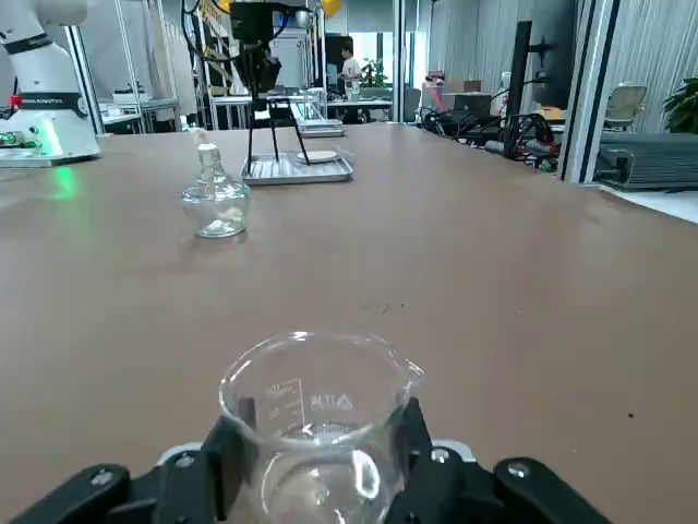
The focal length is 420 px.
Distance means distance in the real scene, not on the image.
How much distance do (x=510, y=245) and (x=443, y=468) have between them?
1.212ft

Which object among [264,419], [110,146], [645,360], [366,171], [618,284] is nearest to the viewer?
[264,419]

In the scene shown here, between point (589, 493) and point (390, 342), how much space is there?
13.3 cm

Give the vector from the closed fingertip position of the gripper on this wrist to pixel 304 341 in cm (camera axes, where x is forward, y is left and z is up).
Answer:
(5.0, 1.4, 1.7)

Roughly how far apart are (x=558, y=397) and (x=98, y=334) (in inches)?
11.55

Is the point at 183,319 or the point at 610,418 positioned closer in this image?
the point at 610,418

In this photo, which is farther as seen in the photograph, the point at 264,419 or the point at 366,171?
the point at 366,171

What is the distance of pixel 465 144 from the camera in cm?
112.1

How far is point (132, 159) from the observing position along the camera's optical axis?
101.2cm

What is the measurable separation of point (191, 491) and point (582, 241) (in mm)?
454

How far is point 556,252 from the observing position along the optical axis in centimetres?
41.2

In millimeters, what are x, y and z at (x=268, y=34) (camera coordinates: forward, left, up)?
(648, 126, 354)

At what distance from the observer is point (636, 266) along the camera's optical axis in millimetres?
380

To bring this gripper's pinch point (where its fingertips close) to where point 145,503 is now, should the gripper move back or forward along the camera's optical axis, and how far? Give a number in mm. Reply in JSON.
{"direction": "back", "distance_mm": 62}

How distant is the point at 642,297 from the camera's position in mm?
327

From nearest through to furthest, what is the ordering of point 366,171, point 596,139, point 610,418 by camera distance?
point 610,418 → point 596,139 → point 366,171

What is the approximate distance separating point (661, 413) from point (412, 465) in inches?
7.02

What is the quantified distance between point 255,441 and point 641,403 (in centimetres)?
20.2

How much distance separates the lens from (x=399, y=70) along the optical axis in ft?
5.398

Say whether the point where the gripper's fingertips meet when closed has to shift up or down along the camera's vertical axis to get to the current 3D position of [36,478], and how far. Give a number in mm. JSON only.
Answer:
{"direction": "down", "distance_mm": 39}

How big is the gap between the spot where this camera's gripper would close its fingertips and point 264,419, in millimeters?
37

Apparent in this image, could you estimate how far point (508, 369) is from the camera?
0.247 meters

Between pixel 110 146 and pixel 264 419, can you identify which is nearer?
pixel 264 419

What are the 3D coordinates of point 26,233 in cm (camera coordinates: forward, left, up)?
(49.8, 38.5, 3.7)

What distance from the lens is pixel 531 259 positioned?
1.308 ft

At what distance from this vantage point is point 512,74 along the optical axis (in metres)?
1.336

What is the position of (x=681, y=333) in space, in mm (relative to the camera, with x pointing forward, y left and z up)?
(280, -221, -47)
